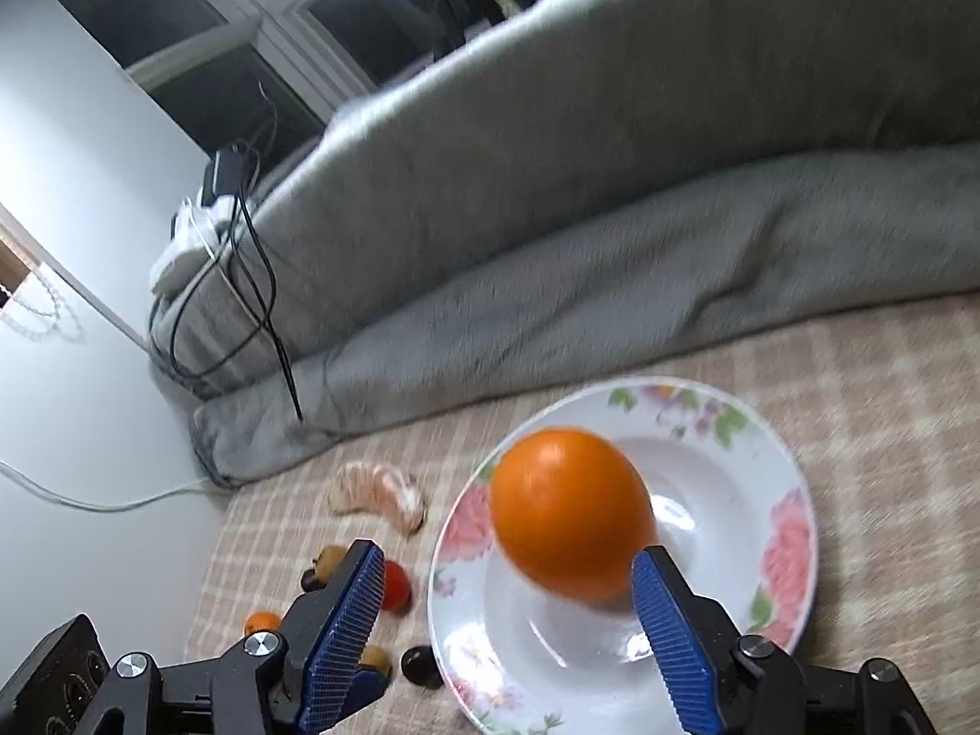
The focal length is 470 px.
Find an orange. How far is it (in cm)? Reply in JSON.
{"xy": [571, 515], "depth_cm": 17.2}
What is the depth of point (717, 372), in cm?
24.4
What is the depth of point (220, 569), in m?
0.44
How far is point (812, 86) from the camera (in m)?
0.15
